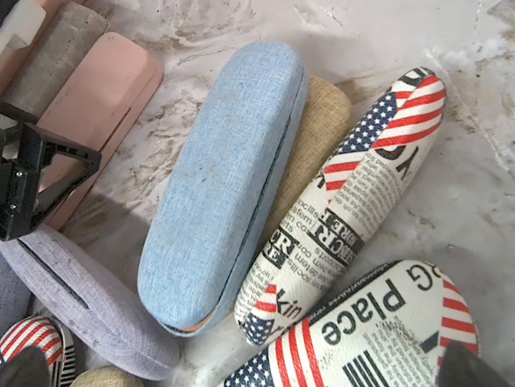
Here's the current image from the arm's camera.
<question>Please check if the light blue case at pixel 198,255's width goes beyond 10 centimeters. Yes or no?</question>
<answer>No</answer>
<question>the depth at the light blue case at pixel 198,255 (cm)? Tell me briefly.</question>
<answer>Maybe 19.8 centimeters.</answer>
